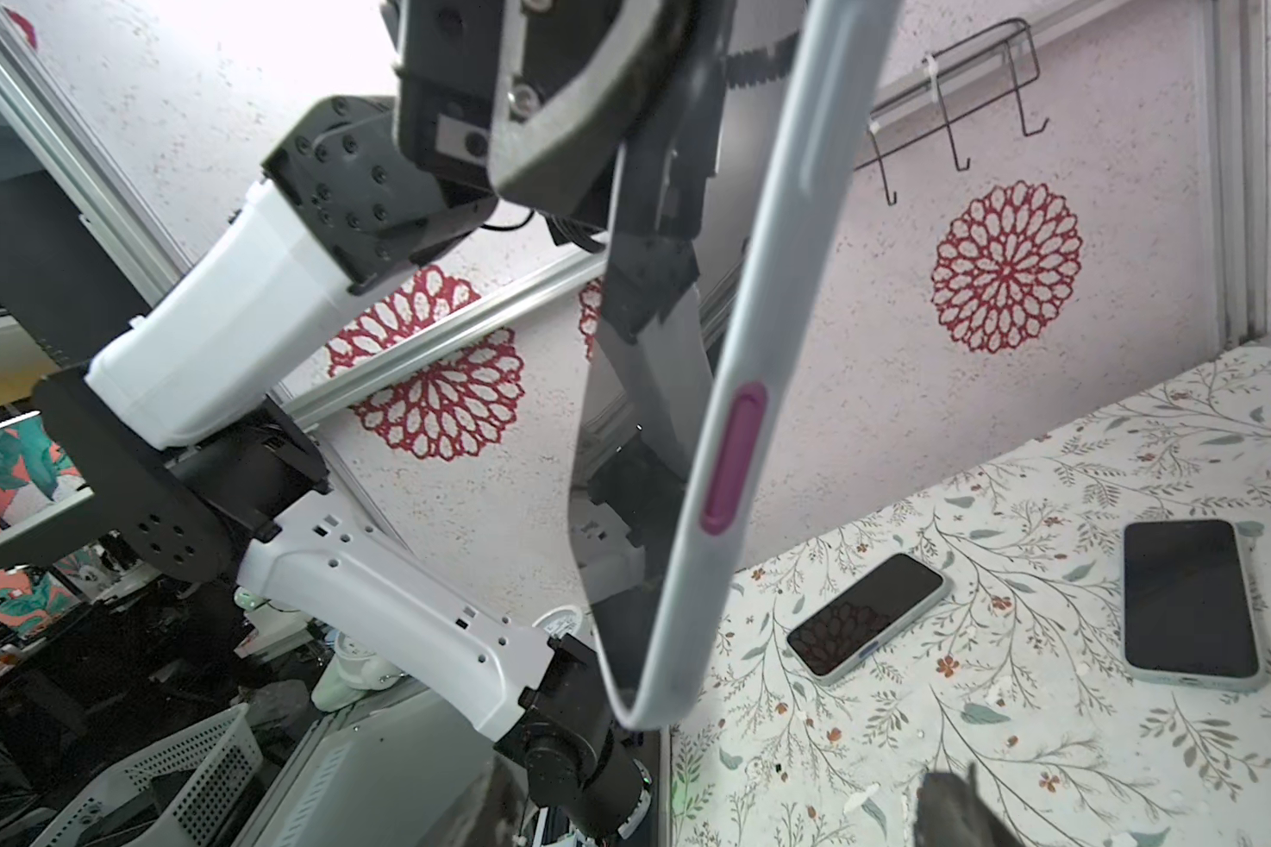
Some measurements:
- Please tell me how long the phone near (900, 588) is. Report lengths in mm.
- 147 millimeters.
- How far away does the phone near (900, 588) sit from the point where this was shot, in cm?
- 54.9 centimeters.
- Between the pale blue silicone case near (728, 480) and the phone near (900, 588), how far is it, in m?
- 0.501 meters.
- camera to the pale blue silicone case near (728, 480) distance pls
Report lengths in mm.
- 89 millimeters.
